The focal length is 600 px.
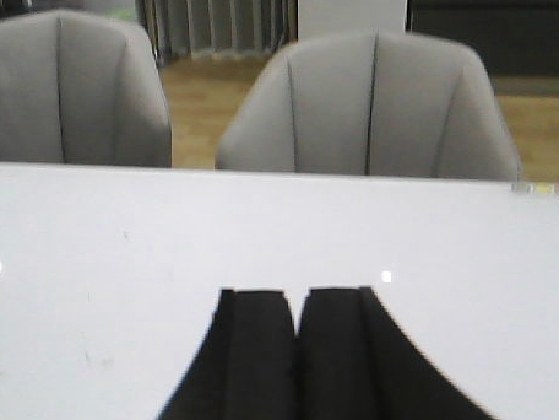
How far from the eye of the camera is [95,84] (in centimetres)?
115.1

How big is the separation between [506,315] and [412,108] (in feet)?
1.44

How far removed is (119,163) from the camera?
3.802 ft

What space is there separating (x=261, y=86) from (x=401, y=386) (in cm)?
94.2

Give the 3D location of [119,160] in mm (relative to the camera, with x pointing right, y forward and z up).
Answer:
(-306, 1157, 95)

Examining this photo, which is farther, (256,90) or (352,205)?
(256,90)

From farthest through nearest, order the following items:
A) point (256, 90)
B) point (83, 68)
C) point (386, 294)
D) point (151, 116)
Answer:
point (83, 68)
point (151, 116)
point (256, 90)
point (386, 294)

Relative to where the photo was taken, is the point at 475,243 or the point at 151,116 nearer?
the point at 475,243

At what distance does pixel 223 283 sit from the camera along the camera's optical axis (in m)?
0.67

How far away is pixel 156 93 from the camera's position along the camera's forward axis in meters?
1.10

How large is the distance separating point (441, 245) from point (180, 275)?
30.8cm

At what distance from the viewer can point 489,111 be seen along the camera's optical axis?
0.89 meters

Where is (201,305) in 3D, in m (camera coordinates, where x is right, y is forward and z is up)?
(-0.081, 0.641, -0.099)

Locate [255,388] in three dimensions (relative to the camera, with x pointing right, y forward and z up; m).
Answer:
(-0.003, 0.087, -0.025)

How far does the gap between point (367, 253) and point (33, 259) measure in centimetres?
39.2

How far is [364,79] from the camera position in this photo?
99.7 cm

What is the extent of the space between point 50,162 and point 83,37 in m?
0.26

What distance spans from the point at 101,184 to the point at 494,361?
580mm

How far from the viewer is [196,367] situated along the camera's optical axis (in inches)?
3.61

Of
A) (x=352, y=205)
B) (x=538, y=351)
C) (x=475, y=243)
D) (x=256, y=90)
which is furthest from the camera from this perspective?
(x=256, y=90)

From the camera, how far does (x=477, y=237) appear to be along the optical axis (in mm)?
734

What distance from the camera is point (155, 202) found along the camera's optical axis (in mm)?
831

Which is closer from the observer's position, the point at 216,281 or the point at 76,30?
the point at 216,281
